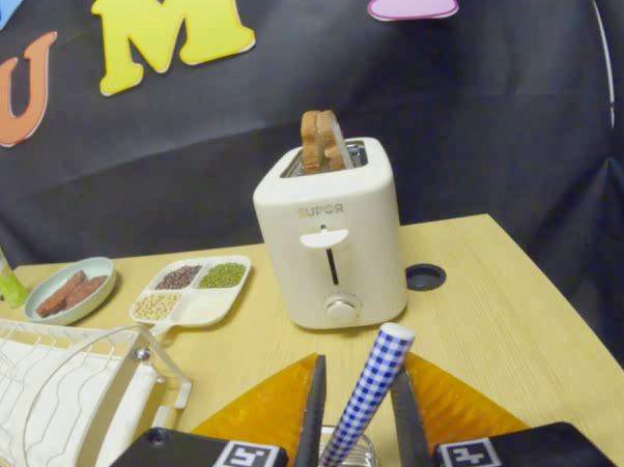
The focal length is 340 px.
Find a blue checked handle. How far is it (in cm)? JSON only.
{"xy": [392, 344], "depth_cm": 10.8}
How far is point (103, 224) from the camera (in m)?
0.57
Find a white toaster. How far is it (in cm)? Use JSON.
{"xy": [328, 214], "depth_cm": 24.2}
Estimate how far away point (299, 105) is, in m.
0.51
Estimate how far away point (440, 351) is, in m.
0.27
